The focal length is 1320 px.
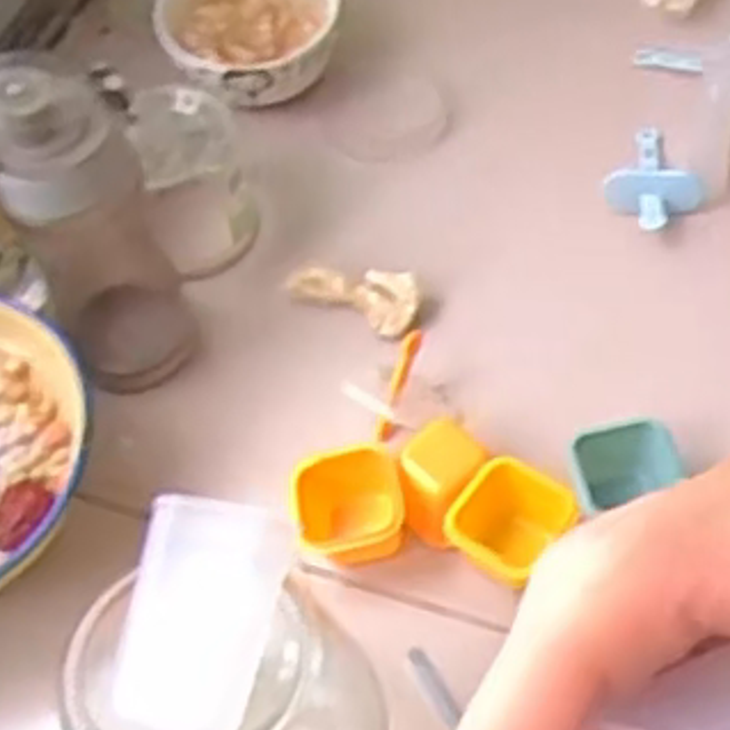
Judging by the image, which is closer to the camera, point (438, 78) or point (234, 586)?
point (234, 586)

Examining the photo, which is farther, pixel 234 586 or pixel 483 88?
pixel 483 88

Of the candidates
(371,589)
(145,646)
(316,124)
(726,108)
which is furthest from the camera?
(316,124)

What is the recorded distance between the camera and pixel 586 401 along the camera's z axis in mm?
712

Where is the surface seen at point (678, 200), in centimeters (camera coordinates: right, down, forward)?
(18.2, -9.6, 75.4)

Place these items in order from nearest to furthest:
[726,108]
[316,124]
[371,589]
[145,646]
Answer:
[145,646] → [371,589] → [726,108] → [316,124]

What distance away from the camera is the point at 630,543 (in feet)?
0.791

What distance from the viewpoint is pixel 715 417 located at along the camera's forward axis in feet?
2.333

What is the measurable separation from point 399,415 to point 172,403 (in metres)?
0.139

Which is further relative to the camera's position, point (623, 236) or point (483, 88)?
point (483, 88)

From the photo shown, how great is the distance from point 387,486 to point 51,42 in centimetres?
41.6

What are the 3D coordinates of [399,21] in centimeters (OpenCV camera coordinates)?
(2.3, -22.7, 87.4)

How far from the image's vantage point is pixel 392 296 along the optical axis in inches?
28.77

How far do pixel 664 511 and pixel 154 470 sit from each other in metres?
0.512

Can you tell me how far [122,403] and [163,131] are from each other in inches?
6.09

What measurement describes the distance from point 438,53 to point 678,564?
0.640 meters

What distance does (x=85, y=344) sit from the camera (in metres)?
0.742

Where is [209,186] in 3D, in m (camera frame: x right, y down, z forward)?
(-0.088, -0.102, 0.766)

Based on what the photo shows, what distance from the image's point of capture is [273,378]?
2.505ft

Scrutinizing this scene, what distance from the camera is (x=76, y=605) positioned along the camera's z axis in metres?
0.684

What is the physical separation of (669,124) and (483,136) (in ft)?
0.372

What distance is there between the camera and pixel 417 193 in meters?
0.791

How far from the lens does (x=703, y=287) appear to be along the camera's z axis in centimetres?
73.4
